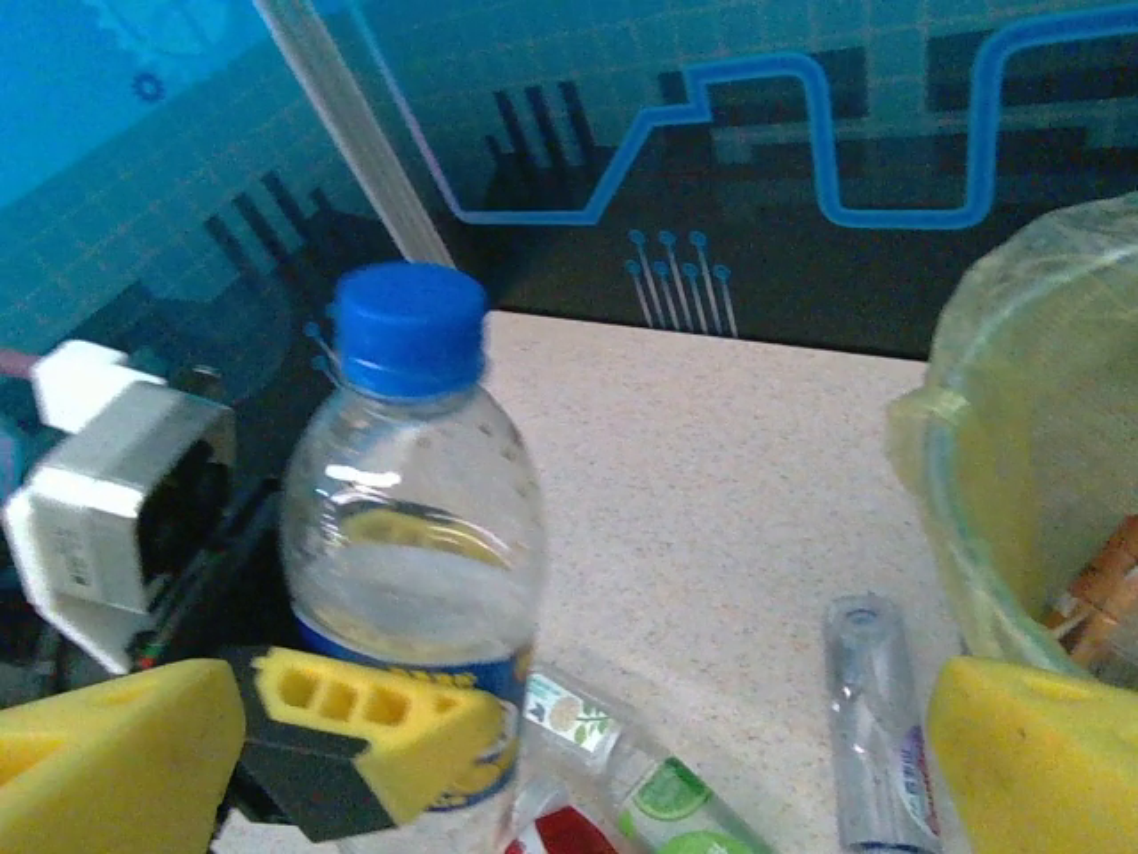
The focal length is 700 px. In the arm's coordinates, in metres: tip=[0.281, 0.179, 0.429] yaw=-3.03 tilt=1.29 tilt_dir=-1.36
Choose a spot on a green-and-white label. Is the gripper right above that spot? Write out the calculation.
Green-and-white label: pixel (577, 716)
Where the gripper would land: below the image
Gap right in the image ≈ -0.125 m
Gap up in the image ≈ 0.171 m
Image right, in the arm's axes = (cos(yaw), sin(yaw)) = (cos(-3.03), sin(-3.03)) = (-0.994, -0.111)
Image up, in the arm's axes = (-sin(yaw), cos(yaw)) = (0.111, -0.994)
Move = gap right × image right + gap up × image up = -0.125 × (-0.994, -0.111) + 0.171 × (0.111, -0.994) = (0.143, -0.156) m
Target = tip + move = (0.281, 0.179) + (0.143, -0.156) = (0.424, 0.023) m
Length of the move = √(0.143² + (-0.156)²) = 0.212 m
Lined up (within 0.02 m)? 0.212 ≥ 0.02, so no
